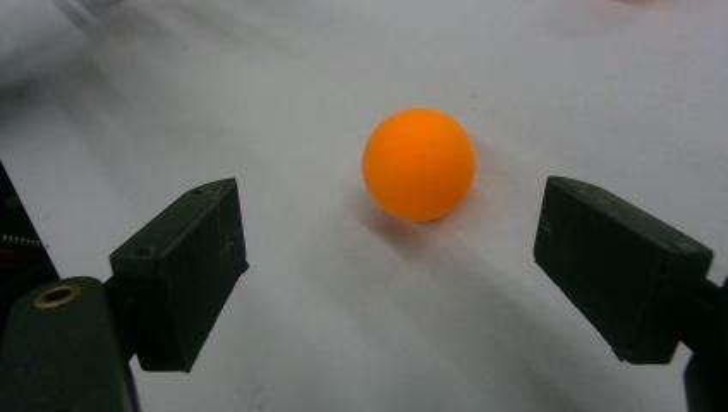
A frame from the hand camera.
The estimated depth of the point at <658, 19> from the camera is 0.16 m.
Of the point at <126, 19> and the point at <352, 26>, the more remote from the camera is the point at <126, 19>.
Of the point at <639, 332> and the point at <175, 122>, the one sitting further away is the point at <175, 122>.
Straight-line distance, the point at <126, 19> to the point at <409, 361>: 0.34 m.
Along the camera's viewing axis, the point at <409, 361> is 0.12 m out.
